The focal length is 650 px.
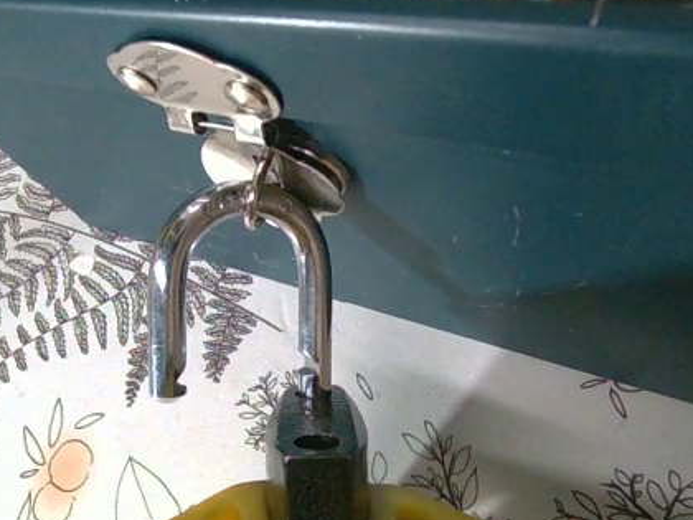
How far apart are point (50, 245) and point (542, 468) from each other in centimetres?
12.4

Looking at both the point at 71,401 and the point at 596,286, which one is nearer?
the point at 596,286

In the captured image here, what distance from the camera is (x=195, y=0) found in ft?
0.199

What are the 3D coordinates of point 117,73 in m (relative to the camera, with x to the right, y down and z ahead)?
(-0.026, -0.021, 0.073)

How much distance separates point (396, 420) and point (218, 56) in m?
0.071

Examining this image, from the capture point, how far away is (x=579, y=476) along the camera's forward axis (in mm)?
100

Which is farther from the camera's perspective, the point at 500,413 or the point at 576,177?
the point at 500,413

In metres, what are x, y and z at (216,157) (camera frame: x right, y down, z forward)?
(-0.017, -0.013, 0.084)

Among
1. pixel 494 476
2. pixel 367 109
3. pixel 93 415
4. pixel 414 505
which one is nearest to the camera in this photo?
pixel 367 109

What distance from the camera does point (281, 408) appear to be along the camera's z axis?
8.6cm

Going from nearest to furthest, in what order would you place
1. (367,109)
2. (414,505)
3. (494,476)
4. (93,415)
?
1. (367,109)
2. (414,505)
3. (494,476)
4. (93,415)

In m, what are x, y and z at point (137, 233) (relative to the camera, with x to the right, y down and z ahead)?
(-0.047, -0.006, 0.143)

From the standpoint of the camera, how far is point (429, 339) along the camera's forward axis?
0.386 ft

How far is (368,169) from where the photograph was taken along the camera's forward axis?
0.081 meters

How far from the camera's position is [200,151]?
9.2 cm

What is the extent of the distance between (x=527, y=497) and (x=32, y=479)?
9.6 cm

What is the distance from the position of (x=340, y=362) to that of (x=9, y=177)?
0.383ft

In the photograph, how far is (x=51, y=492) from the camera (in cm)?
12.3

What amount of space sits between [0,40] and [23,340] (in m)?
0.086

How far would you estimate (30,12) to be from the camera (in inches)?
2.81

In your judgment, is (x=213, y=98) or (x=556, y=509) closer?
(x=213, y=98)

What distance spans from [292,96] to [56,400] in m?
0.100

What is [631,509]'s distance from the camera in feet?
0.314
